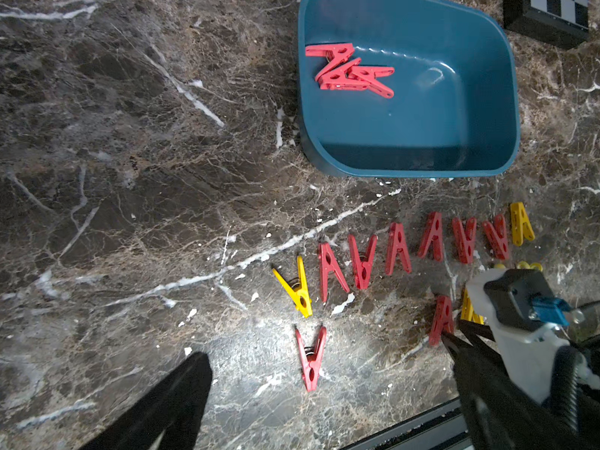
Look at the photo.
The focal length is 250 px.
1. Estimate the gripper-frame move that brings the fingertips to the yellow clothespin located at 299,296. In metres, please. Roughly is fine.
Left 0.03 m, down 0.09 m, forward 0.13 m.
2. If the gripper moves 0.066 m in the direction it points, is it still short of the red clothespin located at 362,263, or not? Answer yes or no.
Yes.
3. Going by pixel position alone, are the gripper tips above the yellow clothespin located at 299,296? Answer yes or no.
No.
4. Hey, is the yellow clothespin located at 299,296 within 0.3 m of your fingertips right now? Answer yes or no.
Yes.
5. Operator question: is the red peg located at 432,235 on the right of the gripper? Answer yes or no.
Yes.
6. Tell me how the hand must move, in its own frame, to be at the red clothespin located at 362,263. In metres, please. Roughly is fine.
Right 0.03 m, down 0.07 m, forward 0.16 m.
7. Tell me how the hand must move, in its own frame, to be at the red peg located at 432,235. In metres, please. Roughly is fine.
Right 0.12 m, down 0.06 m, forward 0.20 m.
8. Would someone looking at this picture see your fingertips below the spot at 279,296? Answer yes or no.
Yes.
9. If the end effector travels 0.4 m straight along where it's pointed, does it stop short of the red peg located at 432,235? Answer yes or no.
No.
